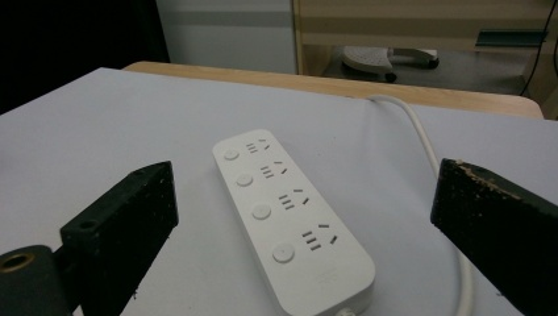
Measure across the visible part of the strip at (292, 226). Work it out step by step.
Physical size ≈ 6.6 cm
Edges: (252, 246), (329, 208)
Apparent size = √((329 - 252)² + (246 - 208)²) = 86 px
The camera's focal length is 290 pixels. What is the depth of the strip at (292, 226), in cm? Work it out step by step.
Distance = focal length × physical size / apparent size = 290 × 6.6 / 86 = 22.3 cm
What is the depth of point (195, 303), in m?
0.208
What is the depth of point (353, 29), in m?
1.354
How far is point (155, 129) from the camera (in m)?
0.408
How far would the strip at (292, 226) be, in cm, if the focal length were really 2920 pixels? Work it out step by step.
Distance = focal length × physical size / apparent size = 2920 × 6.6 / 86 = 224.1 cm
